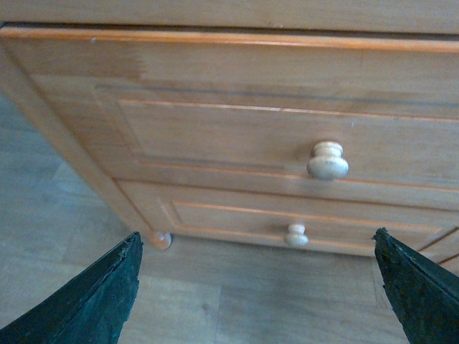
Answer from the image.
Is the gripper currently to the right of the drawer at x=341, y=227, so that it must move left? Write 1 for yes and 0 for no.
Answer: 0
What's the depth to the drawer at x=341, y=227? A rough figure will do.
Answer: Roughly 297 millimetres from the viewpoint.
